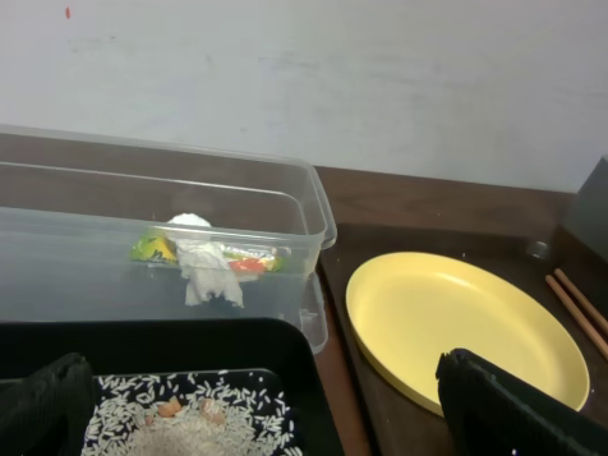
If the gripper moves 37cm in the direction it points, is it still short of the yellow plate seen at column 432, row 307, or not?
Answer: Nope.
teleop check: sideways distance from claw to the yellow plate? [cm]
Answer: right by 15.0
